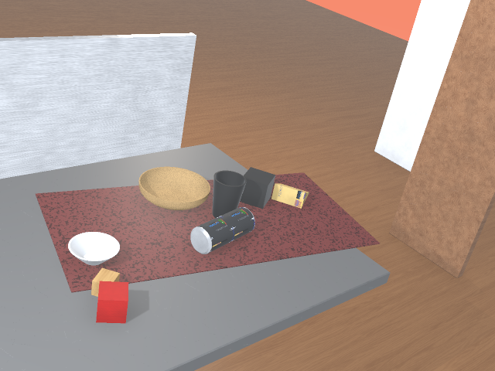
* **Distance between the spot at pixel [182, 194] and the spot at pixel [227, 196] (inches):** 5.4
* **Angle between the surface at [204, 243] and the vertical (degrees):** 1
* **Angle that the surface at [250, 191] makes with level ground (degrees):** 90
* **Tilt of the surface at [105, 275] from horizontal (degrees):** 0
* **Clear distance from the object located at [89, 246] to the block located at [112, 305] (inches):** 2.7
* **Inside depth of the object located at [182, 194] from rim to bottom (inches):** 1.4
